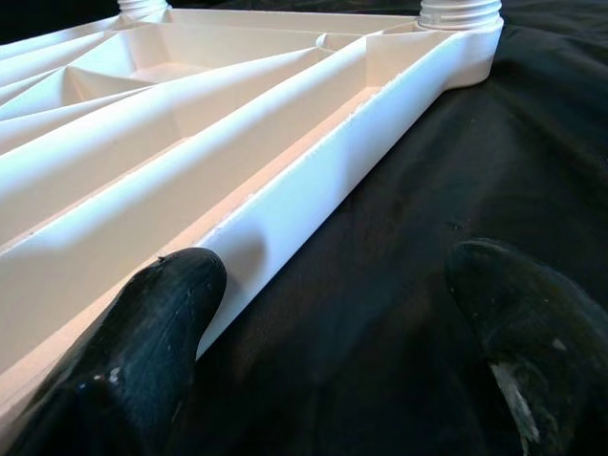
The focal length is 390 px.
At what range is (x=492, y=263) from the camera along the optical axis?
0.081 m

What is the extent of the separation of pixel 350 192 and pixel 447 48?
9.8cm

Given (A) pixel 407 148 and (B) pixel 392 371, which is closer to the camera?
(B) pixel 392 371

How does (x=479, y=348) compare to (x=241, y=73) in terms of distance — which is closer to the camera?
(x=479, y=348)

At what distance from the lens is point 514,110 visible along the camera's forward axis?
0.649 ft

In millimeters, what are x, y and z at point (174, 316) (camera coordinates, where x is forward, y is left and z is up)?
(70, 23, -16)

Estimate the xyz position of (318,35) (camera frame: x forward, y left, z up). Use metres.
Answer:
(0.222, -0.009, 0.112)

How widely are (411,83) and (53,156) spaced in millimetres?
150

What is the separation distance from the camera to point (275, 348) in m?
0.110

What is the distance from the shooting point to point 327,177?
136 millimetres

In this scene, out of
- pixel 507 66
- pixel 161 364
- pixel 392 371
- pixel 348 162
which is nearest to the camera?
pixel 161 364

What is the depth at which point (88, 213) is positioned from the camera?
0.112 metres

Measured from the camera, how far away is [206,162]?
0.482 feet

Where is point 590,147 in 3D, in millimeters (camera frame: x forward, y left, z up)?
(159, -120, 34)

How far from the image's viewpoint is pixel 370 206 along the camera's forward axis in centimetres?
15.8

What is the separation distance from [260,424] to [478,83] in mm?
224

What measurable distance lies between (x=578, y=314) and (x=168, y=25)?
309mm

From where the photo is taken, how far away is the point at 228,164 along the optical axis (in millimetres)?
157

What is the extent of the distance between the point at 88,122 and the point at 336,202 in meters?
0.106

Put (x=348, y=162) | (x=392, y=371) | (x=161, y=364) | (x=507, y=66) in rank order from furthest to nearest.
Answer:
(x=507, y=66), (x=348, y=162), (x=392, y=371), (x=161, y=364)

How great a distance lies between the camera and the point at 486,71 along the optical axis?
0.221m

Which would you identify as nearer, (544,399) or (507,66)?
(544,399)

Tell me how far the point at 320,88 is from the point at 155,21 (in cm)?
20.8
